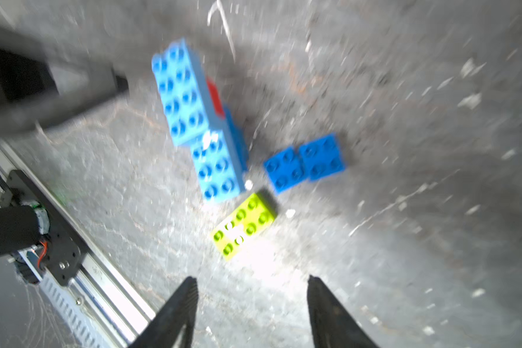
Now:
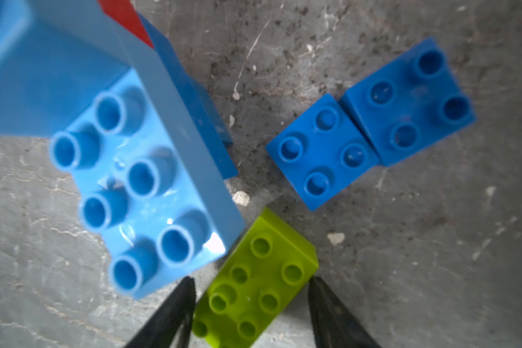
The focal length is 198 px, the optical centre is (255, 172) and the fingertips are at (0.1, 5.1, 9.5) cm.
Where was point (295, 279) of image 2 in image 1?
[265, 222]
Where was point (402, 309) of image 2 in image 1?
[316, 253]
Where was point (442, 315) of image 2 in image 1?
[333, 259]
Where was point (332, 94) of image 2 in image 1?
[294, 146]
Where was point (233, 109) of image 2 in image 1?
[252, 142]
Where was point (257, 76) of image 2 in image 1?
[266, 129]
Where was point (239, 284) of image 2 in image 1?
[238, 220]
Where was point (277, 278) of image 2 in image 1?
[257, 220]
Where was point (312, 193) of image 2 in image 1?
[277, 186]
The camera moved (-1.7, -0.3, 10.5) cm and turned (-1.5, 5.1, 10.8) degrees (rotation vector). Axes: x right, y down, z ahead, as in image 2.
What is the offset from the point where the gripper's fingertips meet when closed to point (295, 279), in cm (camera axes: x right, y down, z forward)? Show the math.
In image 1: (265, 222)
Lens distortion: small
Without the rotation = (265, 222) rotated by (1.5, -5.1, -10.8) degrees = (256, 215)
Shift in y = 215 − 279 = -64 px
Pixels from centre = 215 − 172 = 43 px
Depth = (focal length × move down − pixels from centre × move ahead) / shift = (198 × (-0.3) − 43 × 10.5) / (-64) = (-59.4 − 451.5) / (-64) = -510.9 / (-64) = 8.0 cm
Right of the camera ≈ 1.6 cm
Down from the camera ≈ 4.0 cm
Offset = (right, down, depth) − fingertips = (1.6, 4.0, 8.0) − (0.1, 5.1, 9.5) = (1.5, -1.1, -1.5) cm
Between the fingers? maybe
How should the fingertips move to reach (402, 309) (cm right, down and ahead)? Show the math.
In image 1: (316, 253)
Lens distortion: small
Without the rotation = (316, 253) rotated by (1.5, -5.1, -10.8) degrees = (310, 234)
Shift in x = 310 − 402 = -92 px
Pixels from centre = 310 − 255 = 55 px
Depth = (focal length × move right − pixels from centre × move ahead) / shift = (198 × (-1.7) − 55 × 10.5) / (-92) = (-336.6 − 577.5) / (-92) = -914.1 / (-92) = 9.9 cm
Right of the camera ≈ 7.4 cm
Down from the camera ≈ 6.4 cm
Offset = (right, down, depth) − fingertips = (7.4, 6.4, 9.9) − (0.1, 5.1, 9.5) = (7.3, 1.3, 0.4) cm
Between the fingers? no
